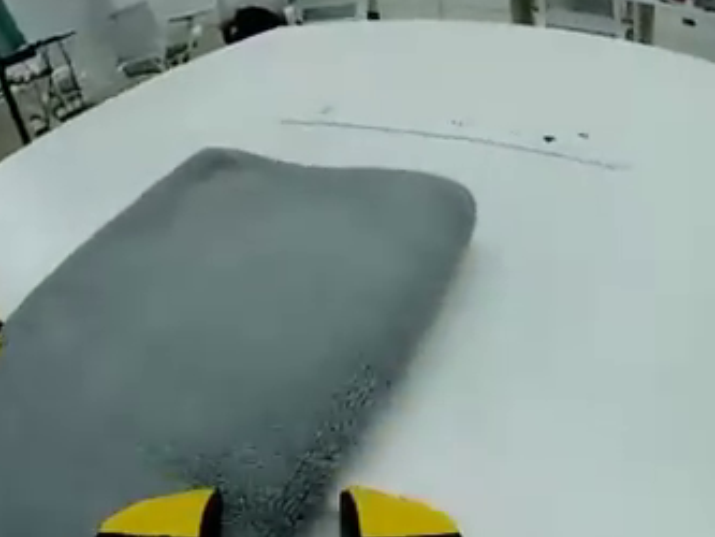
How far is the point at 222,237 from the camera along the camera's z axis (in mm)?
209

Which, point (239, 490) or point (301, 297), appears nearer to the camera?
point (239, 490)

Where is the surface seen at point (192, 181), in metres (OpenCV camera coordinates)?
(-0.097, -0.053, 0.257)

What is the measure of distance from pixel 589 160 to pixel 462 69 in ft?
0.840

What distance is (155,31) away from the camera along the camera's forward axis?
2.828 meters

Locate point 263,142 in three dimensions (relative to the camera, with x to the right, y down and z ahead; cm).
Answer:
(-7.6, -10.6, 36.7)

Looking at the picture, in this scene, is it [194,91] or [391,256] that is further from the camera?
[194,91]

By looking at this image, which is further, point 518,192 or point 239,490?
point 518,192

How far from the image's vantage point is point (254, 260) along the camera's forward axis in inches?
7.56

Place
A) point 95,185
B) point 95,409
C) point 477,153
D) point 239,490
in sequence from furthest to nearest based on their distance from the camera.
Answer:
point 95,185
point 477,153
point 95,409
point 239,490

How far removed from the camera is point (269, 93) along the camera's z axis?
497mm

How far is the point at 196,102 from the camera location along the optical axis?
0.519m

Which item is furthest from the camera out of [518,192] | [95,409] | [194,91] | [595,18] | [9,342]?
[595,18]

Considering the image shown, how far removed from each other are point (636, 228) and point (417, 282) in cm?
15.0

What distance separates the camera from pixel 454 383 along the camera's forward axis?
0.162m

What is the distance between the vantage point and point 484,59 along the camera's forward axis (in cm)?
53.6

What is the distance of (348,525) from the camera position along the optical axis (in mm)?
94

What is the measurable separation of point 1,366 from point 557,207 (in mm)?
304

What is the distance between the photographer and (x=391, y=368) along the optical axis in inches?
6.08

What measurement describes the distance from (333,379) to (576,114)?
1.151 ft

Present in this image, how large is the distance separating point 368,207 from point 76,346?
146 millimetres

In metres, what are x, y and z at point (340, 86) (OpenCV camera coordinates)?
(-0.013, -0.200, 0.477)

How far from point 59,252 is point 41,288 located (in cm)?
8.4
